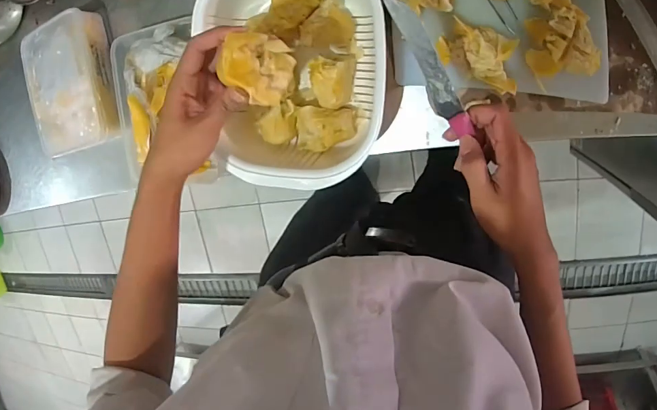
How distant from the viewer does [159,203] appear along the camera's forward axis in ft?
1.26

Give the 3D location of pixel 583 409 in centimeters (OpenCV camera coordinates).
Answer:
(28.6, 20.2, 34.5)

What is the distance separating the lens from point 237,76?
335mm

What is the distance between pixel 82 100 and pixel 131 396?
0.48 metres

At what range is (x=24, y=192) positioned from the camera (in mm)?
765

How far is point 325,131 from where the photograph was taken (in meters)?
0.51

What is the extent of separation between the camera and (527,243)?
1.159 feet

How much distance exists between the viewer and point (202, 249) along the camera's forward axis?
5.521 ft

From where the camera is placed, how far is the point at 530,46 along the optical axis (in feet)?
1.44

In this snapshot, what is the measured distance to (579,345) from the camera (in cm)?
104.8

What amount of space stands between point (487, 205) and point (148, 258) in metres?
0.33

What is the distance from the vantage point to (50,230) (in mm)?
1913

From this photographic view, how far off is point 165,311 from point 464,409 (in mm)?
314

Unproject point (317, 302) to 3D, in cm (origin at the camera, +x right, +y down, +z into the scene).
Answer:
(-0.7, 7.1, 29.9)

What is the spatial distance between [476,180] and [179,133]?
10.75 inches

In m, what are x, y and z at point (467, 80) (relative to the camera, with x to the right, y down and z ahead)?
(0.180, -0.157, 0.494)
